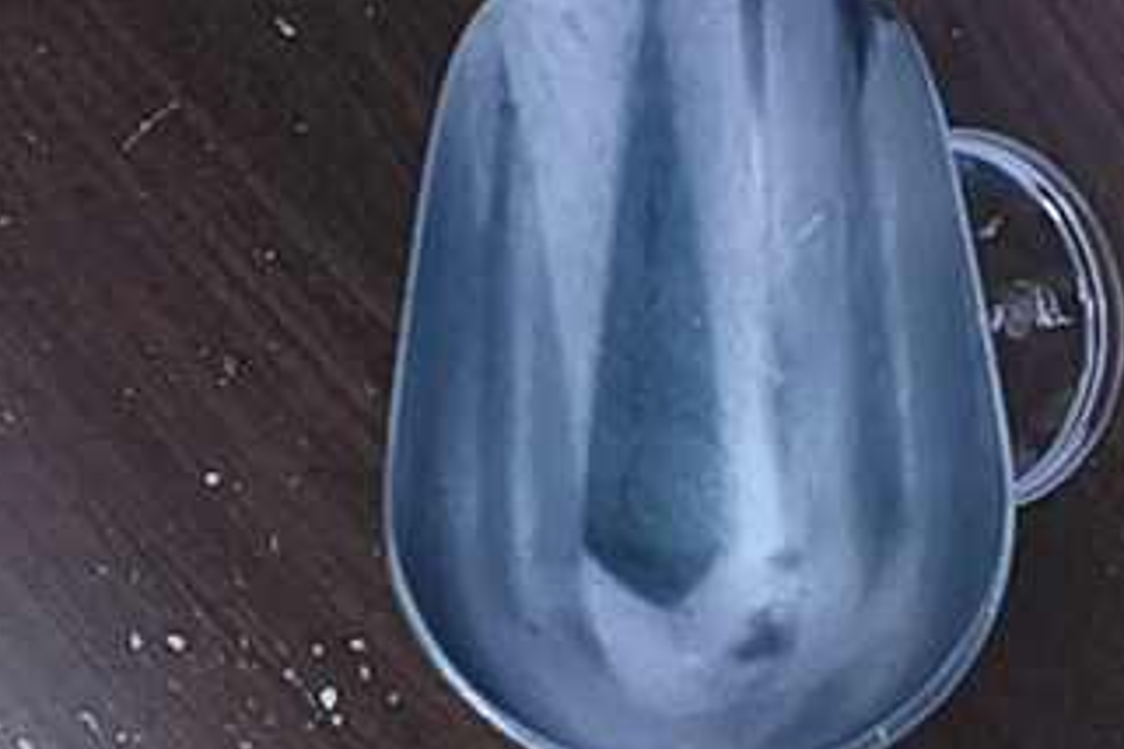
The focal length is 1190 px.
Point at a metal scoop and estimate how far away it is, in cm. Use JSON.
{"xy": [698, 519], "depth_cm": 11.3}
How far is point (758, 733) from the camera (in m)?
0.092
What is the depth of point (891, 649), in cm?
9.8
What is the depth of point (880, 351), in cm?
11.6
